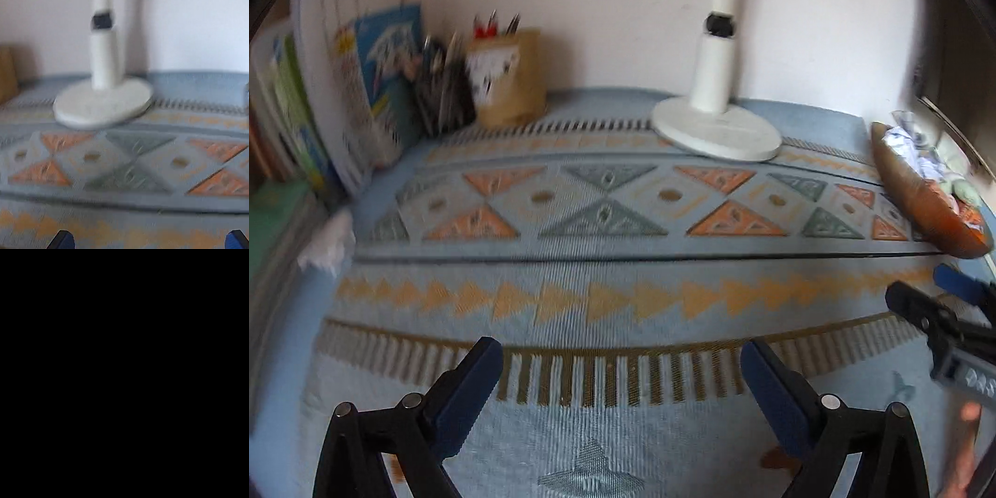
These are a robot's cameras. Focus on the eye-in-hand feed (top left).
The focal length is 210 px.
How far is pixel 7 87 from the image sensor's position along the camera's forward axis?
384 millimetres

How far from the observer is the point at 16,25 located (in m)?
0.38

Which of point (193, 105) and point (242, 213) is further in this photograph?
point (193, 105)

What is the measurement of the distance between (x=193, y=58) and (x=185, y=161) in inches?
9.08

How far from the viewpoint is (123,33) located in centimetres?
37.0

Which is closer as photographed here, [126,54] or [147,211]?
[147,211]

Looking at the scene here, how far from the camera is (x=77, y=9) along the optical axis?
355 millimetres

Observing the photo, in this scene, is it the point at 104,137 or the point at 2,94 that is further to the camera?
the point at 2,94

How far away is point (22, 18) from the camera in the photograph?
14.68 inches

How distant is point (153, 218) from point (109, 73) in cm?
23.6

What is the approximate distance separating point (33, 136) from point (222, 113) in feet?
0.93

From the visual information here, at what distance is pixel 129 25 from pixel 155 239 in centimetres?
34.5

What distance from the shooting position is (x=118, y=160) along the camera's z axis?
9.15 inches

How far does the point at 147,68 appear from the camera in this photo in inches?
15.73

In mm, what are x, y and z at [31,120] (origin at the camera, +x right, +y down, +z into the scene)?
(-151, -12, 325)

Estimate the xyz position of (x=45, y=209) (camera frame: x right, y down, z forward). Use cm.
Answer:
(-7.8, 7.6, 18.3)

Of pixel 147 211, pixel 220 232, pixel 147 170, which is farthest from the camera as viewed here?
pixel 147 170

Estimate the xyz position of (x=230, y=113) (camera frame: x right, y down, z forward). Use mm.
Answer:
(164, -23, 307)

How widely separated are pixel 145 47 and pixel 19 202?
0.32m

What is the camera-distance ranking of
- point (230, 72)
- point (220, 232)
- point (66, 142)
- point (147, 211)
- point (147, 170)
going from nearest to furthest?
point (220, 232)
point (147, 211)
point (147, 170)
point (66, 142)
point (230, 72)

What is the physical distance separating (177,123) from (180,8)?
0.21 m

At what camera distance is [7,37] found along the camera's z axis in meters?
0.40

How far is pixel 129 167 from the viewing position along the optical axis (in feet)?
0.73
